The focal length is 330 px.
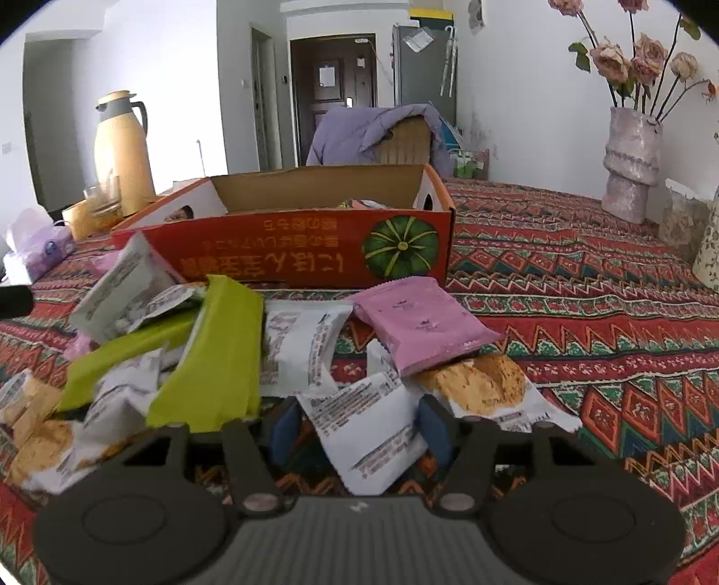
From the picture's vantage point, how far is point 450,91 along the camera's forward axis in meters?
2.383

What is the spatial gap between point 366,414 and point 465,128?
2.770 meters

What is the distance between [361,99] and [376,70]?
489 millimetres

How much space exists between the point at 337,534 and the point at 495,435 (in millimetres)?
55

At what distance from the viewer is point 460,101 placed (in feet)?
7.591

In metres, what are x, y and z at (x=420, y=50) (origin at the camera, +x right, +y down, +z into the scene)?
(0.527, -2.412, 2.167)

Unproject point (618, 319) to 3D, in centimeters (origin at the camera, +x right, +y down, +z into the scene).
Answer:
(22.5, -0.5, 22.9)

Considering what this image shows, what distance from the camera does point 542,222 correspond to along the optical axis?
1.438 feet

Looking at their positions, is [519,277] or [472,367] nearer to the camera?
[472,367]

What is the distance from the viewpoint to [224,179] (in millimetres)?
444

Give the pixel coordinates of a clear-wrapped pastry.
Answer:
[476,383]

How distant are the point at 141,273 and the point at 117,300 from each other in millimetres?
28

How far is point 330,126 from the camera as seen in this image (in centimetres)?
112.6

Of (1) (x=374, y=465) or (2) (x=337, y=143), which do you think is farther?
(2) (x=337, y=143)

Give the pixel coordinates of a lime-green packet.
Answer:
(215, 355)

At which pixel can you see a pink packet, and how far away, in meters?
[422, 326], 0.199 meters

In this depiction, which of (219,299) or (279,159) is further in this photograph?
(279,159)

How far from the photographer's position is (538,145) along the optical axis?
1.122m

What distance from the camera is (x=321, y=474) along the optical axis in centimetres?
14.4

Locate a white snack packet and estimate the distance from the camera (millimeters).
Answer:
(372, 436), 144 millimeters

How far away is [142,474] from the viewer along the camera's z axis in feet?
0.183
